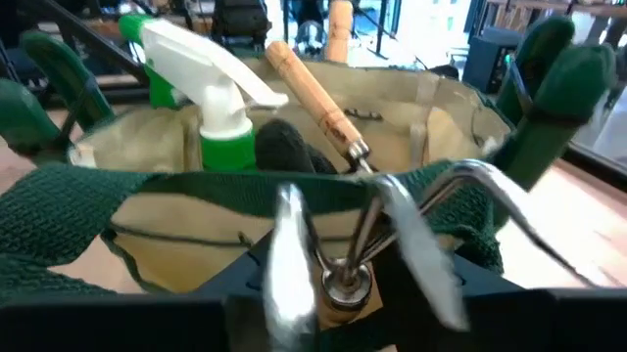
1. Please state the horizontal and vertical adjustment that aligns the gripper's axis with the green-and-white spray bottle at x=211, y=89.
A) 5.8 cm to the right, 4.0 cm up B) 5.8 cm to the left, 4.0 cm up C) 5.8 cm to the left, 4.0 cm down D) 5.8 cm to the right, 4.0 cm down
B
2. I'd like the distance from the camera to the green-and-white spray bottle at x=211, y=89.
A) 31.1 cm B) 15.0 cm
B
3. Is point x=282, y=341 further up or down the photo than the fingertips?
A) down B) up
A
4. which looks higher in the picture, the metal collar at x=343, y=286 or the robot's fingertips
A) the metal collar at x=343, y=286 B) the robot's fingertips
B
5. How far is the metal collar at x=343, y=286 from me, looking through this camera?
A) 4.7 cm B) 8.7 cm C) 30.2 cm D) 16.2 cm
B
